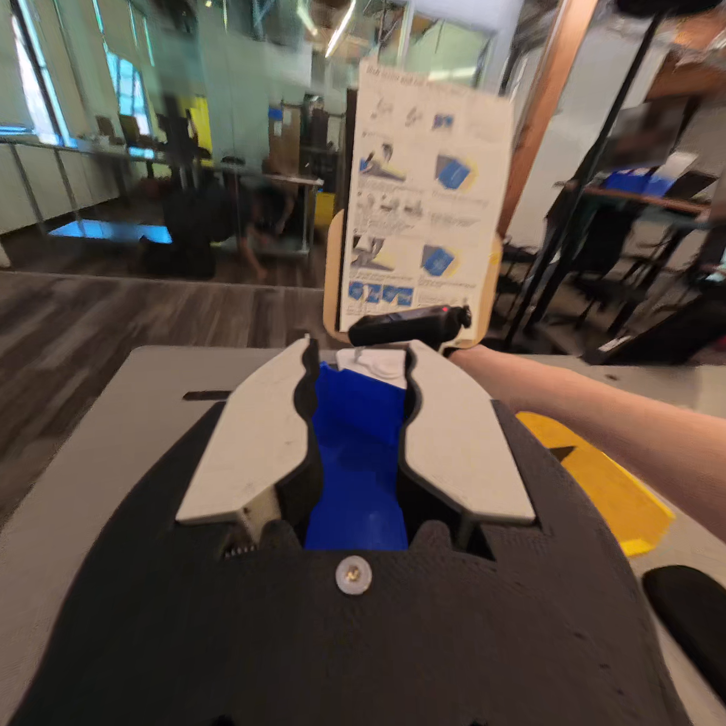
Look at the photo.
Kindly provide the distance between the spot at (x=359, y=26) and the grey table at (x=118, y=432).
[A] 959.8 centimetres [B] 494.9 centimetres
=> [B] 494.9 centimetres
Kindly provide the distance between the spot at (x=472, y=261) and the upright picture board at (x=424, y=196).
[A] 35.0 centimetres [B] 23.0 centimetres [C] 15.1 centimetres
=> [C] 15.1 centimetres
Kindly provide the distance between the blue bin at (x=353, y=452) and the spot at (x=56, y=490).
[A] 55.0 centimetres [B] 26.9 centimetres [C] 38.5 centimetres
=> [C] 38.5 centimetres
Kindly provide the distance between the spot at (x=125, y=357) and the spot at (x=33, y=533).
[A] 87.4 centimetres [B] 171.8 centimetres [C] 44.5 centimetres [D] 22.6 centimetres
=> [B] 171.8 centimetres
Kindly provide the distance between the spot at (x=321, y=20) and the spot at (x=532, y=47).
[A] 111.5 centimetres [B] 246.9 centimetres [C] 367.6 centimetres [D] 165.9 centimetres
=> [B] 246.9 centimetres
